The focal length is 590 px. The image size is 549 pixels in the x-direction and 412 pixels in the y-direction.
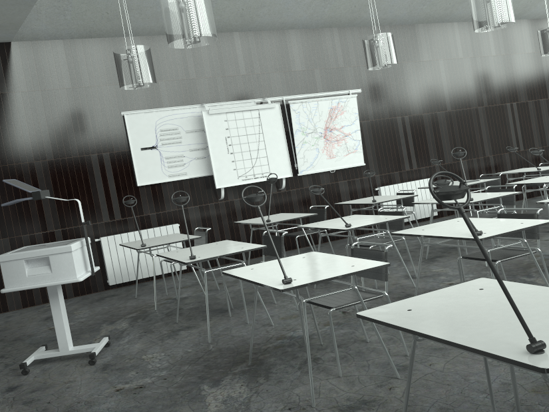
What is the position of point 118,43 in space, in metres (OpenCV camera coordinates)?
(-2.07, -2.15, 7.67)

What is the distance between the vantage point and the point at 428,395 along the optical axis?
3142 mm

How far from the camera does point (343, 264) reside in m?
3.52

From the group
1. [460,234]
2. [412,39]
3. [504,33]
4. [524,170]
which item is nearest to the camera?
[460,234]

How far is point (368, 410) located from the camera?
3.07 metres

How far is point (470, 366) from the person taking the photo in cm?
345

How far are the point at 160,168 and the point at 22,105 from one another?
1888 millimetres

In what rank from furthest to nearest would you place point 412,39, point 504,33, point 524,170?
point 504,33 > point 412,39 > point 524,170

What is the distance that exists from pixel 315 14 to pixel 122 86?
403 cm

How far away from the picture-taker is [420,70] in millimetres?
9871

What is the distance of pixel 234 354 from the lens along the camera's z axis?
4.26 meters

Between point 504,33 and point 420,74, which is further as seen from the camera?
point 504,33

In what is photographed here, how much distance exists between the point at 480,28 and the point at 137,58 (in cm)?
327

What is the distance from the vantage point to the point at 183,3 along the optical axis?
402cm

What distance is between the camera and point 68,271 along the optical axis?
4361 mm

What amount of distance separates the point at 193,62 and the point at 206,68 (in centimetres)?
20

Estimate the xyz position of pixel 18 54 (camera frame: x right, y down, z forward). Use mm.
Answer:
(-3167, -1875, 7121)

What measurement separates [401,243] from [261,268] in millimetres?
4516

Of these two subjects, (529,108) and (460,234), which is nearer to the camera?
(460,234)

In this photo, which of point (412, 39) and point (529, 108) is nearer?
point (412, 39)

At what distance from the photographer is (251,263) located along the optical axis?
319 inches

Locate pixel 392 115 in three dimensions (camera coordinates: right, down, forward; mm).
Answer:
(1914, -1467, 9593)

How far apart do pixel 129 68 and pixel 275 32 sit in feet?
12.2
